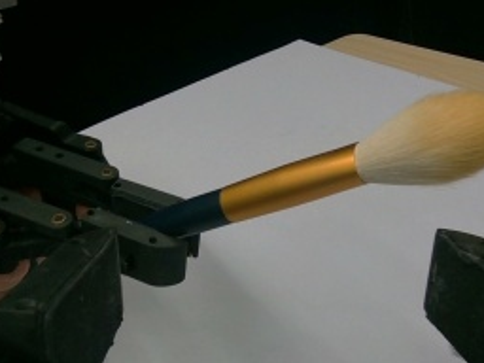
Q1. Which way along the image's horizontal axis does the makeup brush near column 449, row 137 need to go to meet the gold ferrule near column 320, row 174? Reply with left or right.
A1. left

Q2. Is the gold ferrule near column 320, row 174 narrow enough to fit in the gripper, which opens to 0.85 inches?
A2. yes

